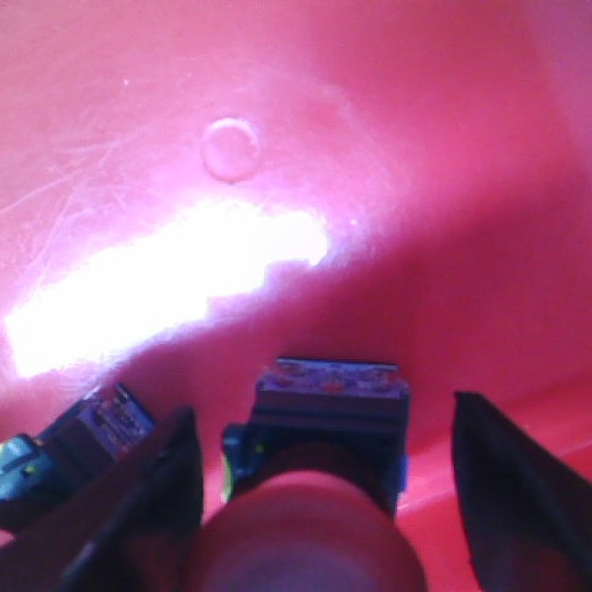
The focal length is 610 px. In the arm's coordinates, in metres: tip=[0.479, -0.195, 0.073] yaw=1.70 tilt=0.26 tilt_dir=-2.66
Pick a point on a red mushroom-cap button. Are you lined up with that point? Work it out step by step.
Red mushroom-cap button: pixel (306, 523)
Going straight down, the gripper lands at: (335, 448)
Error right in the picture ≈ -0.001 m
Error up in the picture ≈ 0.002 m
Picture right, in the arm's axes = (cos(yaw), sin(yaw)) = (cos(1.70), sin(1.70)) = (-0.129, 0.992)
Picture up, in the arm's axes = (-sin(yaw), cos(yaw)) = (-0.992, -0.129)
Move = error right * picture right + error up * picture up = -0.001 * (-0.129, 0.992) + 0.002 * (-0.992, -0.129) = (-0.002, -0.001) m
New position = tip + move = (0.479, -0.195) + (-0.002, -0.001) = (0.477, -0.196) m
Length of the move = sqrt((-0.002)^2 + (-0.001)^2) = 0.002 m
Lined up (within 0.02 m)? 0.002 < 0.02, so yes
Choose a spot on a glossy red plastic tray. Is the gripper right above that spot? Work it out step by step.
Glossy red plastic tray: pixel (422, 162)
Going straight down, the gripper lands at: (335, 448)
Error right in the picture ≈ 0.020 m
Error up in the picture ≈ 0.057 m
Picture right, in the arm's axes = (cos(yaw), sin(yaw)) = (cos(1.70), sin(1.70)) = (-0.129, 0.992)
Picture up, in the arm's axes = (-sin(yaw), cos(yaw)) = (-0.992, -0.129)
Move = error right * picture right + error up * picture up = 0.020 * (-0.129, 0.992) + 0.057 * (-0.992, -0.129) = (-0.059, 0.012) m
New position = tip + move = (0.479, -0.195) + (-0.059, 0.012) = (0.420, -0.183) m
Length of the move = sqrt((-0.059)^2 + 0.012^2) = 0.060 m
Lined up (within 0.02 m)? 0.060 >= 0.02, so no
